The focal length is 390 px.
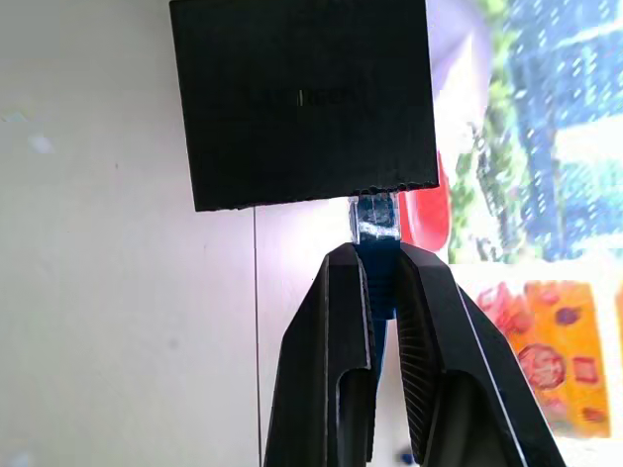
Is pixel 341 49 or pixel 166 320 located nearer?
pixel 341 49

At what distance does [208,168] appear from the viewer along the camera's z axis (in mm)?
82

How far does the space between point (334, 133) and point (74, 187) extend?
12.1 centimetres

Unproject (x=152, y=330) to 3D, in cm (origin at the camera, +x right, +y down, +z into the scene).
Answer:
(-7.3, 4.4, 17.7)

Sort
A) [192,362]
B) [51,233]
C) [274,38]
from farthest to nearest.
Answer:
[192,362] > [51,233] > [274,38]

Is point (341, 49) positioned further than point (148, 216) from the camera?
No

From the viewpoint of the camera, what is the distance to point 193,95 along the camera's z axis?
81 mm

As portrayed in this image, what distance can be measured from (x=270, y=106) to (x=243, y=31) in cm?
1.6

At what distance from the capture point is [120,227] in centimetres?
17.0

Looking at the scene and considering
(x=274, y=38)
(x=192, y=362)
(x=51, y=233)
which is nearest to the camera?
(x=274, y=38)

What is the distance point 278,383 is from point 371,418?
1.5 centimetres

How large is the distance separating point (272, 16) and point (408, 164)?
0.042 metres

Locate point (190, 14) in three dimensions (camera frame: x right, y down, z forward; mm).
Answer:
(-25, -46, 80)

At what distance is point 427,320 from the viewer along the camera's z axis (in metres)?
0.067

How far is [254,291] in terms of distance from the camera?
25.0 centimetres

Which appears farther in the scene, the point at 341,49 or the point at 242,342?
the point at 242,342

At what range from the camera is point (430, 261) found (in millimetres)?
83

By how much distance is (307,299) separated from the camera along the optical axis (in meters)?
0.075

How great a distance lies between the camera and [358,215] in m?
0.091

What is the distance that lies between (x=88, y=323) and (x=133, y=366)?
2.9 centimetres

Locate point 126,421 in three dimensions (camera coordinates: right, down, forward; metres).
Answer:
(-0.076, 0.078, 0.158)

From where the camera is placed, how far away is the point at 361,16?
0.082m

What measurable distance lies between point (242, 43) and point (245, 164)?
2.5cm
